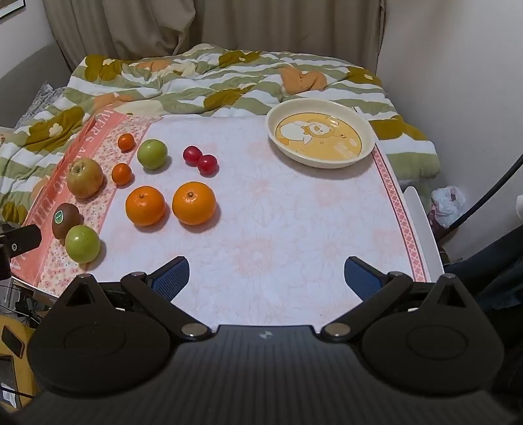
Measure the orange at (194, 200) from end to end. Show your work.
Real span ~ 5.6 cm
Edge pixels: (190, 225), (197, 182)
Apparent span = sqrt((197 - 190)**2 + (225 - 182)**2) = 44 px
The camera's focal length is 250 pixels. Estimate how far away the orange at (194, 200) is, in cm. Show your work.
Depth = focal length * real span / apparent span = 250 * 5.6 / 44 = 31.8 cm
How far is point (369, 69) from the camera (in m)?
1.263
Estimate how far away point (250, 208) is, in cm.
34.2
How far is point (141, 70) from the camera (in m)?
0.954
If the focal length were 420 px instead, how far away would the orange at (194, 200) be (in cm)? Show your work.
Depth = focal length * real span / apparent span = 420 * 5.6 / 44 = 53.5 cm
